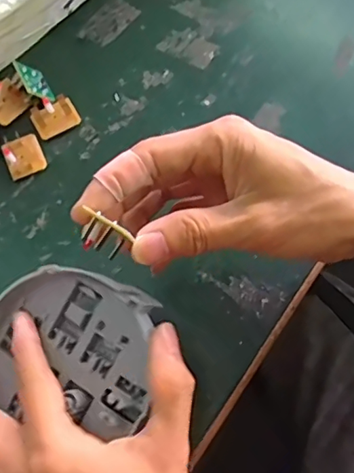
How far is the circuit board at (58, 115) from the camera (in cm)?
37.0
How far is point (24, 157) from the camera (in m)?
0.35
